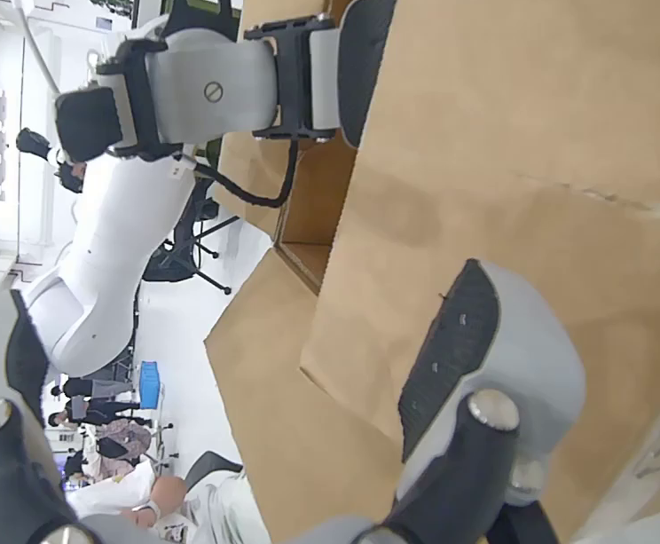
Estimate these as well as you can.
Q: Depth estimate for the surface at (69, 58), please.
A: approx. 17.4 feet
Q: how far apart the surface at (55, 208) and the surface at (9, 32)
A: approx. 8.7 feet
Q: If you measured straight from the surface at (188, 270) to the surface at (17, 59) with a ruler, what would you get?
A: approx. 17.6 feet
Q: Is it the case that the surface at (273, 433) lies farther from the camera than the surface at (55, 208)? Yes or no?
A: no
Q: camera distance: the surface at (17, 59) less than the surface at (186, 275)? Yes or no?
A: no
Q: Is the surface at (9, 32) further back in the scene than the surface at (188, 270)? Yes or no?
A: yes
